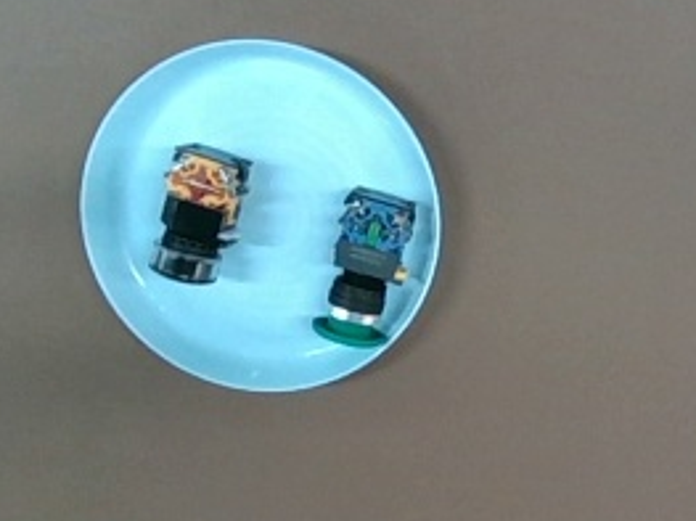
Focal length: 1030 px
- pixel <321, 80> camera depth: 54.0 centimeters
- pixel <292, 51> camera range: 53.0 centimeters
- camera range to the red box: No red box in this image
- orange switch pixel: <202, 210>
